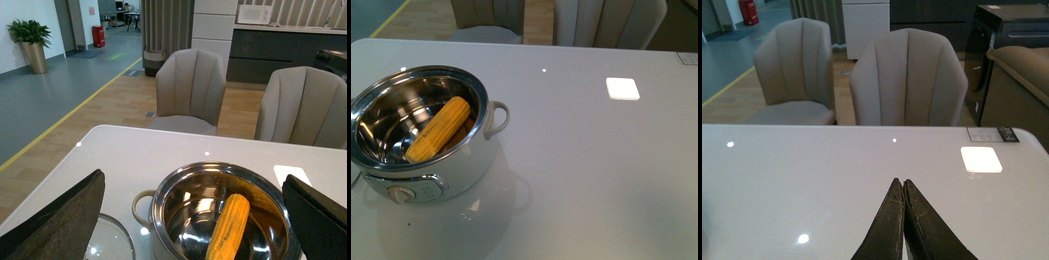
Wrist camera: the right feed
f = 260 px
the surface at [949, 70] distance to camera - 96.2 cm.
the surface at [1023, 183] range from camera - 59.0 cm.
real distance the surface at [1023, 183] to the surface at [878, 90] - 63.4 cm.
